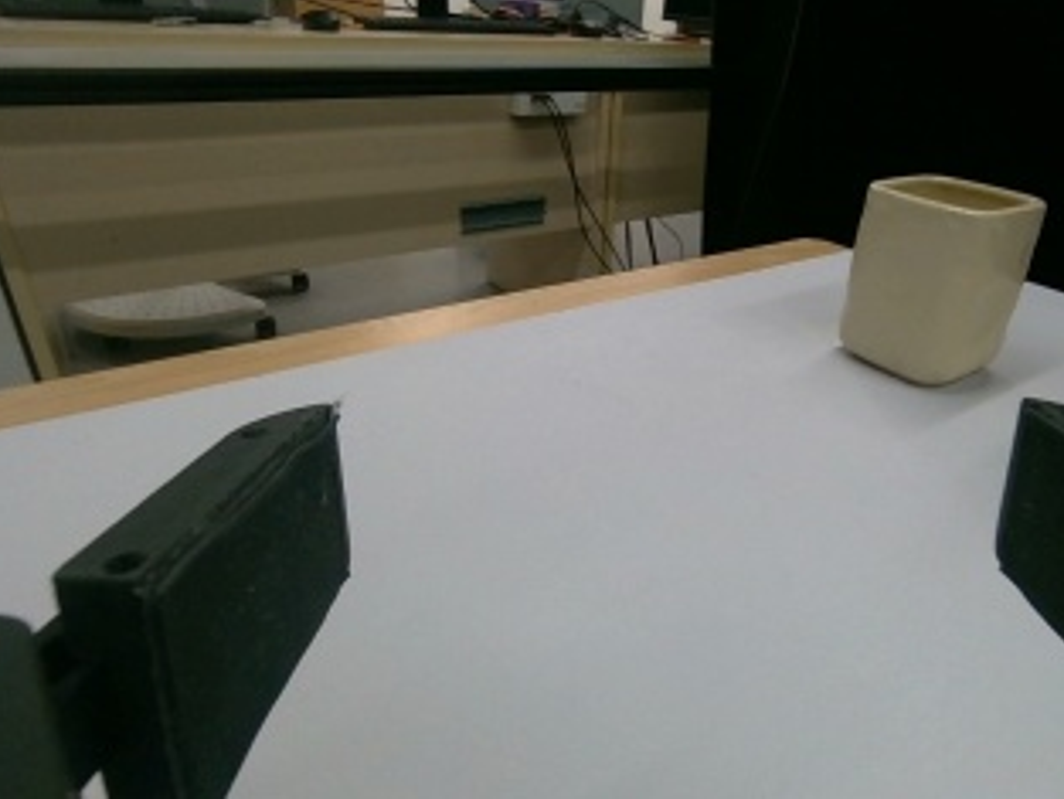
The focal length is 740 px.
To grasp the cup at (946, 232), the gripper must open about 10 centimetres.
The camera depth at the cup at (946, 232) is 40 centimetres.
